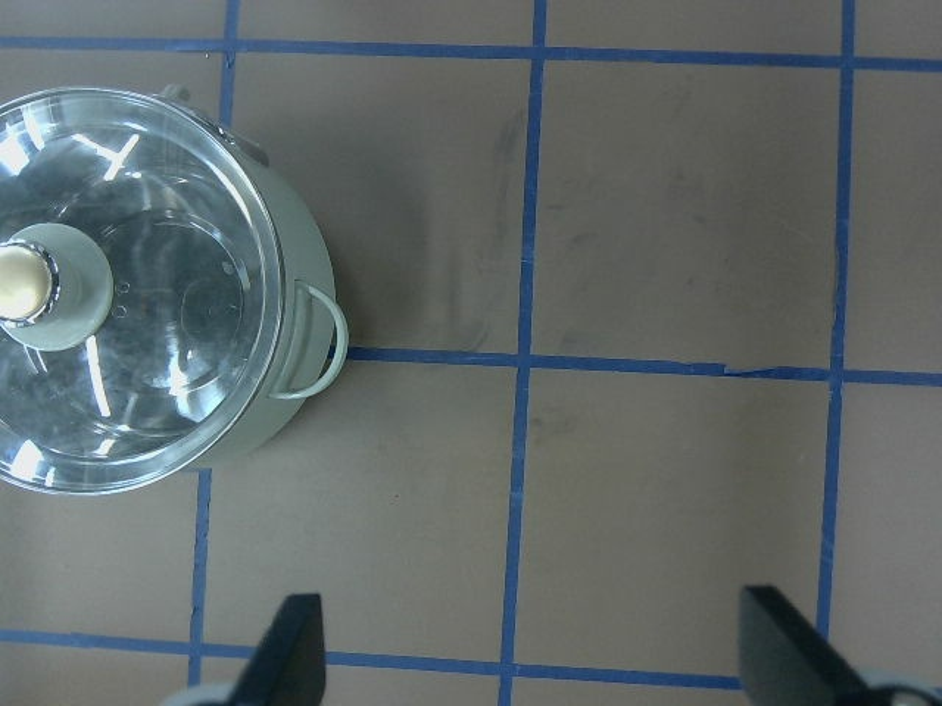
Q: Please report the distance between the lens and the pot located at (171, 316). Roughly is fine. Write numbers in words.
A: forty-five centimetres
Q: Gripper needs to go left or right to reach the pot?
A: left
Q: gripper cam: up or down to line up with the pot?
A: up
